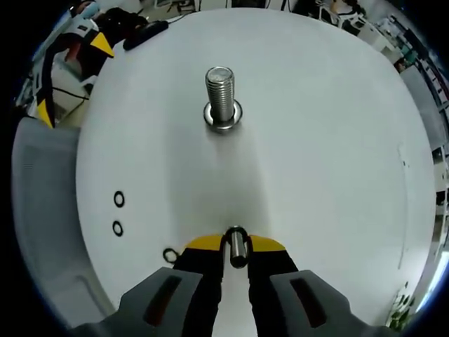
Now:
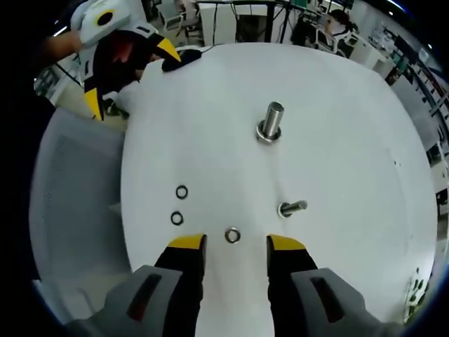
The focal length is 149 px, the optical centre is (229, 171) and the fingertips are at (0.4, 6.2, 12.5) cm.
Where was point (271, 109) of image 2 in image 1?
[210, 84]
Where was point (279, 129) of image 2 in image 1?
[236, 110]
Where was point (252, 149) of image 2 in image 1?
[200, 142]
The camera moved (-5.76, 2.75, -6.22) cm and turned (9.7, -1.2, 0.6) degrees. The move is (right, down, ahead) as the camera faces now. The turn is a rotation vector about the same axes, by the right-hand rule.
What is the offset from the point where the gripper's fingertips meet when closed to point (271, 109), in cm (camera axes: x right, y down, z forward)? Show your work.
Match in image 1: (210, 84)
Lens distortion: too large to triangulate
Depth by eye ~ 15.3 cm
Right of the camera ~ 4.8 cm
Down from the camera ~ -6.9 cm
From the fingertips = (right, down, depth) - fingertips = (4.8, -6.9, 15.3) - (0.4, 6.2, 12.5) = (4.4, -13.1, 2.8) cm
Between the fingers? no
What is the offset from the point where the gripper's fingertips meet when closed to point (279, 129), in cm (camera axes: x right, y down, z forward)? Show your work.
Match in image 1: (236, 110)
Lens distortion: too large to triangulate
Depth by eye ~ 19.7 cm
Right of the camera ~ 7.1 cm
Down from the camera ~ -5.9 cm
From the fingertips = (right, down, depth) - fingertips = (7.1, -5.9, 19.7) - (0.4, 6.2, 12.5) = (6.7, -12.1, 7.2) cm
Between the fingers? no
